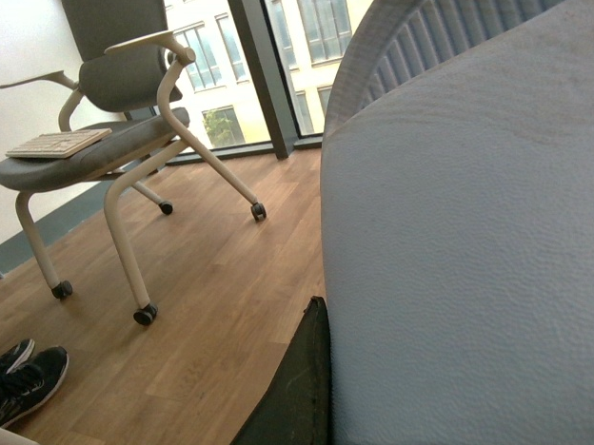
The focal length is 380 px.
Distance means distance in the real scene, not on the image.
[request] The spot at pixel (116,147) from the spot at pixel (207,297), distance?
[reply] 42.9 cm
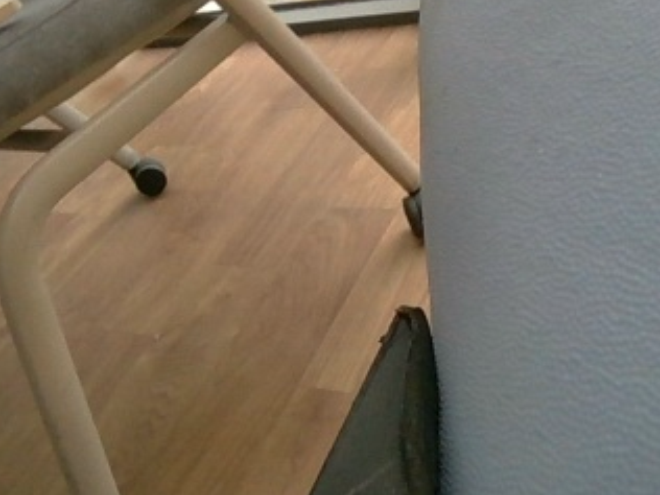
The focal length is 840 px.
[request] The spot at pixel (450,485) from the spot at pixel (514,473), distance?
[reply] 0.8 cm
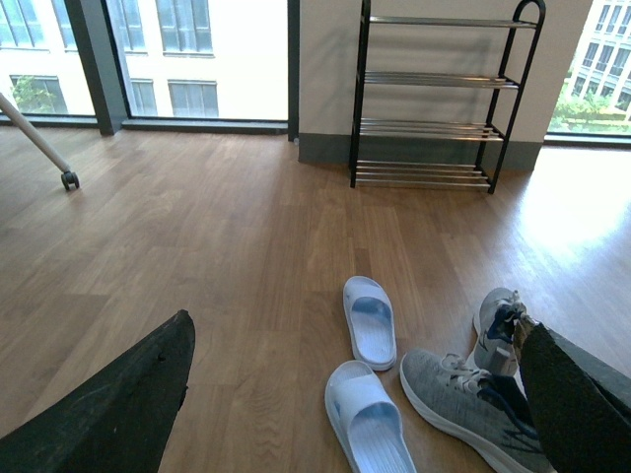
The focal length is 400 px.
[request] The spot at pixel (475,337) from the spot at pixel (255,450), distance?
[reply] 46.4 cm
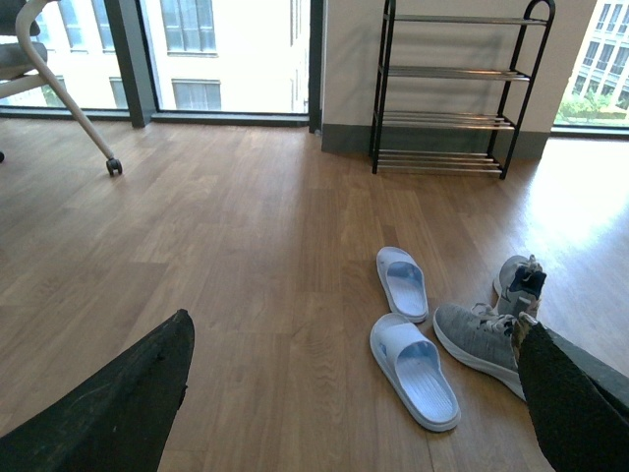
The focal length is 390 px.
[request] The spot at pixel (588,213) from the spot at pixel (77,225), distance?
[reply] 151.9 cm
